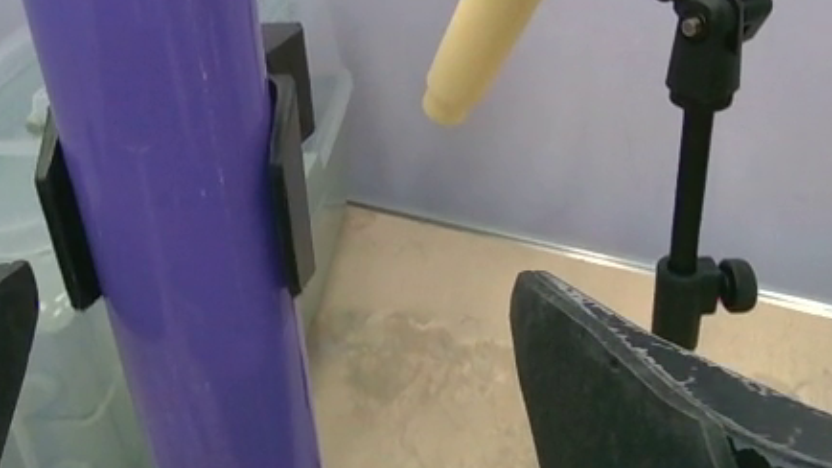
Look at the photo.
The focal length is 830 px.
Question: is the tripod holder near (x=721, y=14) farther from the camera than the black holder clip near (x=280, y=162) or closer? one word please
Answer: Farther

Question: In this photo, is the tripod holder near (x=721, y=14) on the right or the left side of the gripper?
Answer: Right

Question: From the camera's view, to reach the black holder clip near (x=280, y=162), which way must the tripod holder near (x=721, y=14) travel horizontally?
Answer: Left

